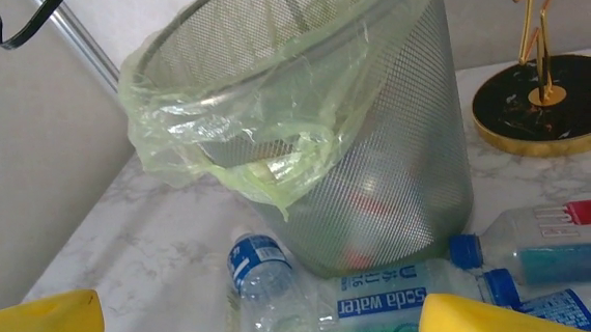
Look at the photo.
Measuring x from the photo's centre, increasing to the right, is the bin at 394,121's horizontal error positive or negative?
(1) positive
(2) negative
1
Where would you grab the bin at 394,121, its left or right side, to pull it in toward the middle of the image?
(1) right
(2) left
2
